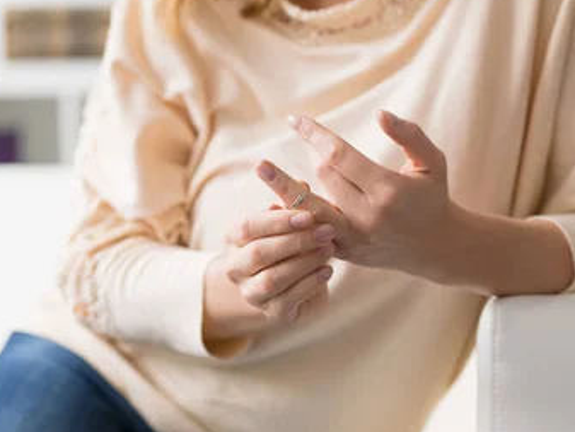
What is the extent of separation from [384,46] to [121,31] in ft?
0.97

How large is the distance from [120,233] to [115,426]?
0.20 metres

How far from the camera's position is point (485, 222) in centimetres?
109

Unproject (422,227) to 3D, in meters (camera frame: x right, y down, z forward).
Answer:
(0.11, 0.01, 1.04)

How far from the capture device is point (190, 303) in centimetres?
119

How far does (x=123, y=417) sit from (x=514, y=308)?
1.43ft

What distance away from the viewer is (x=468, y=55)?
1.20 m

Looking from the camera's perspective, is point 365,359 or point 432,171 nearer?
point 432,171

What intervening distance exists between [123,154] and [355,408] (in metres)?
0.36

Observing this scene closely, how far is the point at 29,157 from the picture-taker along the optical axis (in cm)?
413

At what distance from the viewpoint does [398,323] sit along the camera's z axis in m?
1.23

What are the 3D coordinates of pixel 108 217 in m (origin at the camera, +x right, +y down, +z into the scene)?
(-0.19, 0.00, 1.34)

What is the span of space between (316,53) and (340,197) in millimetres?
327

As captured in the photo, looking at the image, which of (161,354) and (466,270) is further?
(161,354)

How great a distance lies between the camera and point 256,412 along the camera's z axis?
123 cm

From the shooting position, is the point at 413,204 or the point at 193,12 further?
the point at 193,12

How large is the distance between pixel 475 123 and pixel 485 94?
3 centimetres

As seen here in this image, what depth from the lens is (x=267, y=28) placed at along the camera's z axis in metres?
1.35

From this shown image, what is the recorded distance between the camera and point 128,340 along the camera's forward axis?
1300 mm

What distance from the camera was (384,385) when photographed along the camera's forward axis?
123cm

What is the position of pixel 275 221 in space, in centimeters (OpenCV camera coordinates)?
(-1, 0, 103)
